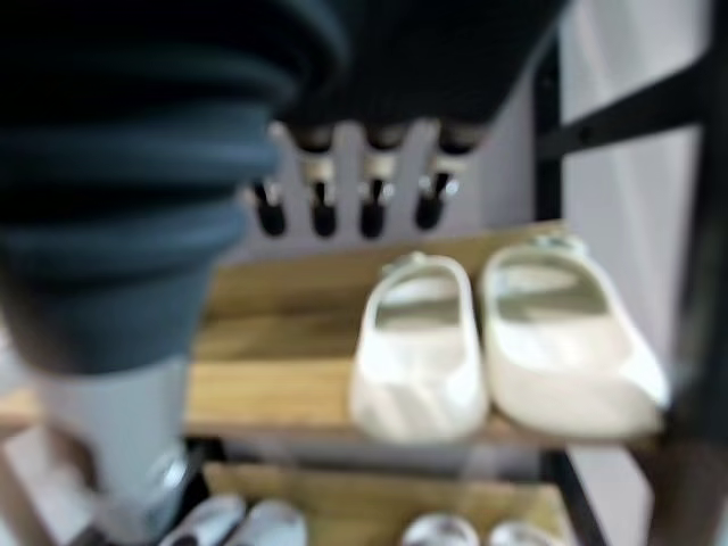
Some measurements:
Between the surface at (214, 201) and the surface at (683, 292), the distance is 166 millimetres.
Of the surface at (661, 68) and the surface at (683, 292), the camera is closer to the surface at (683, 292).
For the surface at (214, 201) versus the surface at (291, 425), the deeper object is the surface at (291, 425).
